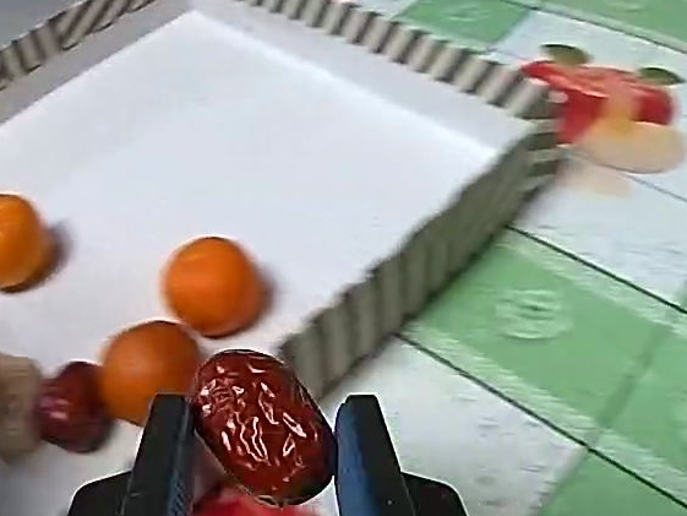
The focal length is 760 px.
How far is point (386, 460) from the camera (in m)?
0.101
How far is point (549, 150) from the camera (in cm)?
24.8
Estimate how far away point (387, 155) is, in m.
0.285
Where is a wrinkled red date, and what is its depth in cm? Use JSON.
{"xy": [260, 444], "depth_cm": 11.5}
